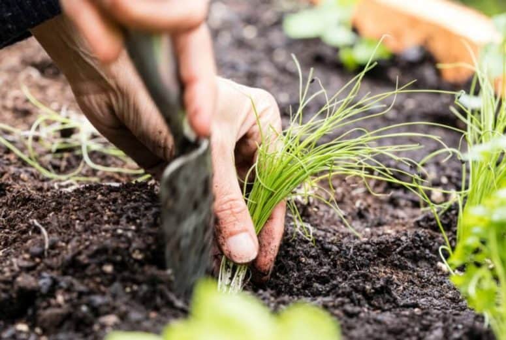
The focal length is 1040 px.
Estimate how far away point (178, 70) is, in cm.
66.8
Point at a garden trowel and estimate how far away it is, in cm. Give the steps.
Pixel: (181, 168)
Opposite edges: (155, 35), (187, 295)
Size in the image = sqrt((187 - 155)^2 + (295 - 35)^2) = 262 px
Real size ≈ 17.1 cm
Distance = focal length * real size / size in the image = 1040 * 17.1 / 262 = 67.9 cm
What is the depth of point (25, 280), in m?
0.712
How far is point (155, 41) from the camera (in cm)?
64.8
